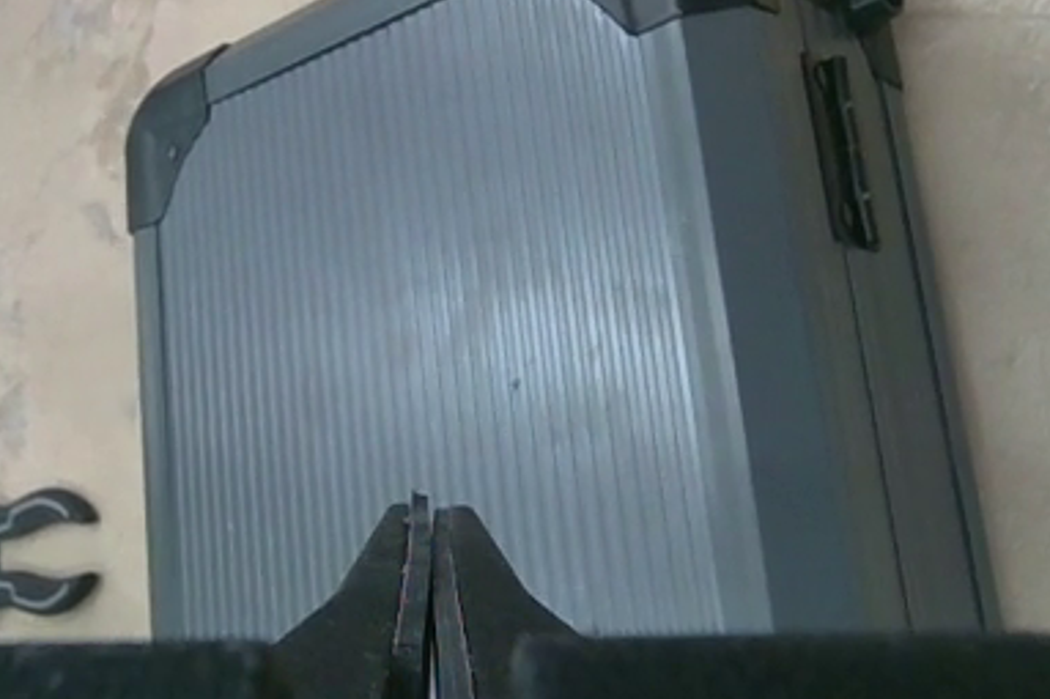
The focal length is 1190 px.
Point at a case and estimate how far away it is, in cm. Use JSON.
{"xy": [530, 256], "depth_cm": 26.1}
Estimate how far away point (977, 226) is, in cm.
29.3
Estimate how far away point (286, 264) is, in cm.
31.7
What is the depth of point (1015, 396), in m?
0.282
